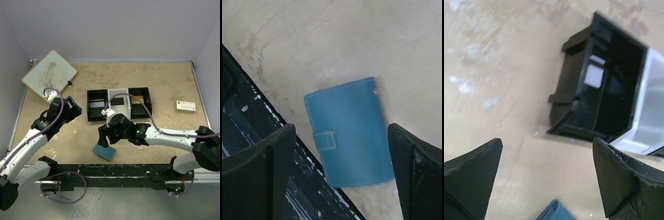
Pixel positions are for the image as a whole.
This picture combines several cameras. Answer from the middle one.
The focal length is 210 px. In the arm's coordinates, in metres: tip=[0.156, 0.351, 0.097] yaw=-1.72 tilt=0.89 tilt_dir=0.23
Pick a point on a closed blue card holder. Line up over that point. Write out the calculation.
Closed blue card holder: pixel (350, 135)
Where the gripper would land: (369, 116)
Offset right in the image ≈ -0.017 m
Offset up in the image ≈ -0.020 m
Image right, in the arm's axes = (cos(yaw), sin(yaw)) = (cos(-1.72), sin(-1.72)) = (-0.149, -0.989)
Image up, in the arm's axes = (-sin(yaw), cos(yaw)) = (0.989, -0.149)
Move = offset right * image right + offset up * image up = -0.017 * (-0.149, -0.989) + (-0.020) * (0.989, -0.149) = (-0.017, 0.020) m
Target = tip + move = (0.156, 0.351) + (-0.017, 0.020) = (0.139, 0.371) m
Distance to move = sqrt((-0.017)^2 + 0.020^2) = 0.026 m
Lined up already (within 0.02 m)? 0.026 >= 0.02, so no
